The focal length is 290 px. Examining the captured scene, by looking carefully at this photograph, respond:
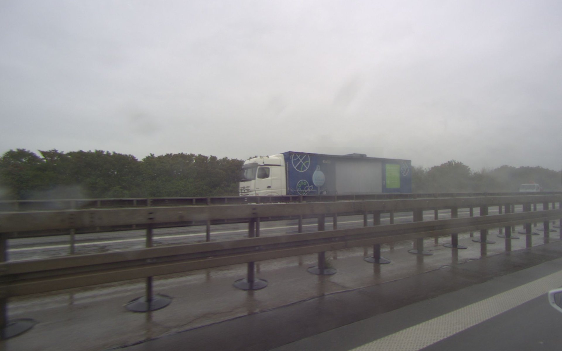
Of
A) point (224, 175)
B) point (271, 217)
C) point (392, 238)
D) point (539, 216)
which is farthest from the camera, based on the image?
point (224, 175)

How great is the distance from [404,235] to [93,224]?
193 inches

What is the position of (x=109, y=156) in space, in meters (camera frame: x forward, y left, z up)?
(23.73, 14.29, 1.70)

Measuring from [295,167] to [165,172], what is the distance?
13.4 m

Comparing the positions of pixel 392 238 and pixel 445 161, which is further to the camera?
pixel 445 161

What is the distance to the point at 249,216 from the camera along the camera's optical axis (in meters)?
3.97

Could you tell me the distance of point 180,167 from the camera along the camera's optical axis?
91.9 ft

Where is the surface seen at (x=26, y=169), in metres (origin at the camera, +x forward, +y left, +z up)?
(21.29, 18.97, 0.58)

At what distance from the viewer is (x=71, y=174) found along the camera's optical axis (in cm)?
2403

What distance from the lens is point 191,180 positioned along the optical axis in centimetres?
2753

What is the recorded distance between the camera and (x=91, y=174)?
74.4 feet

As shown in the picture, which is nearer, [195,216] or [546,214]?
[195,216]

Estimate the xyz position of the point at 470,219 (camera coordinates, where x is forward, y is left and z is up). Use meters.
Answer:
(6.75, -4.39, -0.94)

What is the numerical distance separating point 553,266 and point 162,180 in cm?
2611

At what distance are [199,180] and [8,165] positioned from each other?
13637 mm

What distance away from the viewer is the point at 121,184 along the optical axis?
2433cm

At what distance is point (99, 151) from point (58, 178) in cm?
339

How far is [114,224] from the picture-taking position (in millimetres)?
3175

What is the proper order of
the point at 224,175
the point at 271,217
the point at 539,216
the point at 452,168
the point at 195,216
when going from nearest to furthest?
1. the point at 195,216
2. the point at 271,217
3. the point at 539,216
4. the point at 224,175
5. the point at 452,168

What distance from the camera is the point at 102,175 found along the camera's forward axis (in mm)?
23839

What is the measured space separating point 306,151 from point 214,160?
467 inches

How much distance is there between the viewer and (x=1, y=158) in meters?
21.0

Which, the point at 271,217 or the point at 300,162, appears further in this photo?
the point at 300,162
